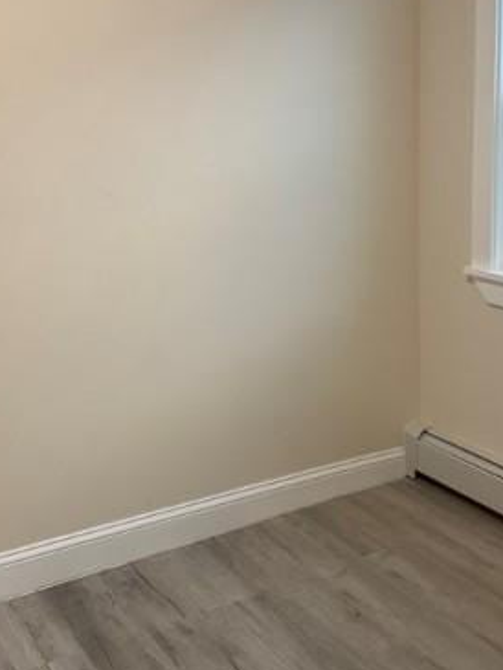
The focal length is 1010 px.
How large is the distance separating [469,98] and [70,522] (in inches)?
69.9

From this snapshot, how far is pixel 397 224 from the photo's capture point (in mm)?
3395

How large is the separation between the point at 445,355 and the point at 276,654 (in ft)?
4.19

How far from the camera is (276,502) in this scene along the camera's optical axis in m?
3.30

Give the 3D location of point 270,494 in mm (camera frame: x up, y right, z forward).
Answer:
(-521, 62, 3285)

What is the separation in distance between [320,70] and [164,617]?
5.55 feet

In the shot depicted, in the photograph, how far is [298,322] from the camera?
3.25 meters

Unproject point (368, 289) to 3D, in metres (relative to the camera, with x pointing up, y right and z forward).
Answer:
(0.15, 0.39, 3.38)

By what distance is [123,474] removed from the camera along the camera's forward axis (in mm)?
3026

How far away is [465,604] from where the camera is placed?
9.06 ft

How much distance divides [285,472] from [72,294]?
0.98 m

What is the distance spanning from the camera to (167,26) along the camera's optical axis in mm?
2816

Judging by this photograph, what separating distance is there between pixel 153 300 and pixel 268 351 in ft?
1.49

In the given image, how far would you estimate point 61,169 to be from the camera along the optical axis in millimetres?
2734

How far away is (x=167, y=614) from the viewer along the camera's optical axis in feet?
9.06

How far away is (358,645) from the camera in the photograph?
2.60 meters

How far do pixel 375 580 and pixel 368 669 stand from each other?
0.42m

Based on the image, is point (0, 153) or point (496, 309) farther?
point (496, 309)

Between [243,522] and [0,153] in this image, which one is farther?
[243,522]

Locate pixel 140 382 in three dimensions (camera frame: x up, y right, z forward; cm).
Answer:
(-14, -33, 299)
